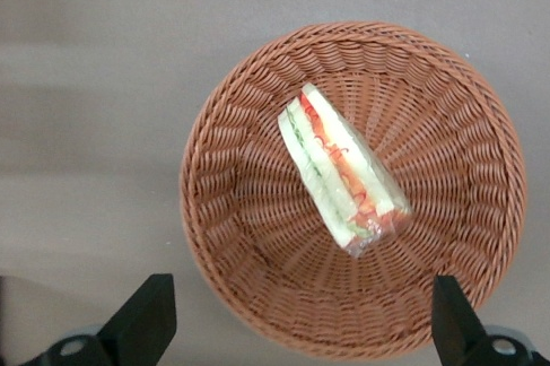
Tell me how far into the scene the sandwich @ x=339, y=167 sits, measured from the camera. 12.5 in
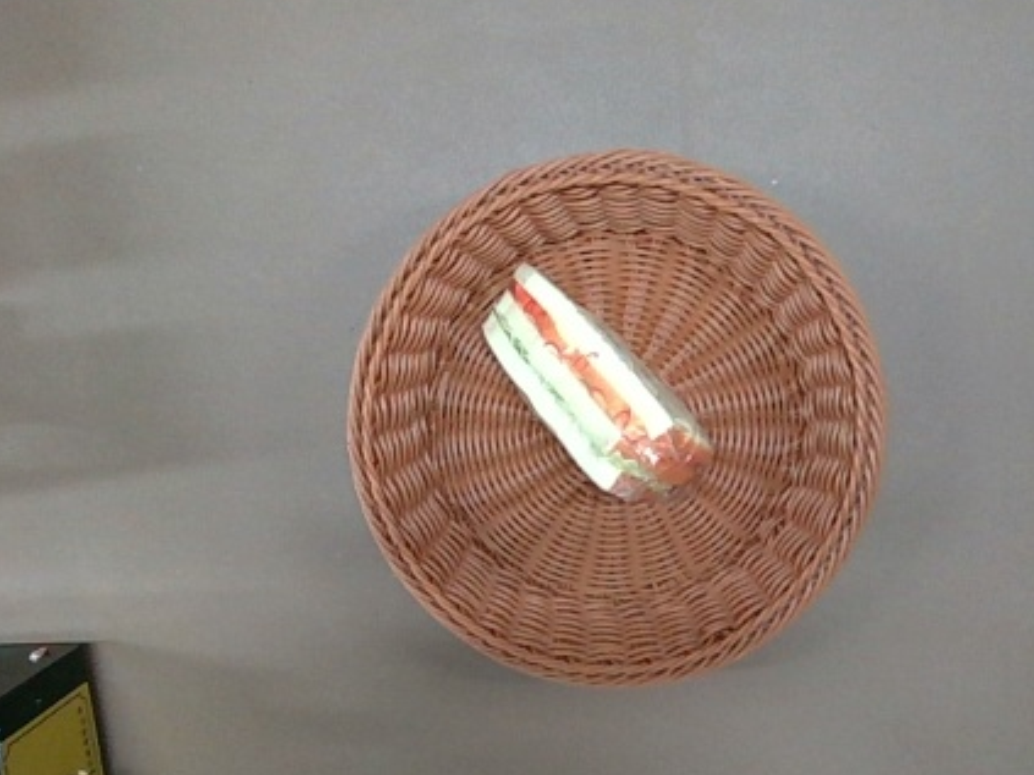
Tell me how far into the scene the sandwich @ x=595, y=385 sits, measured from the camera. 18.2 in
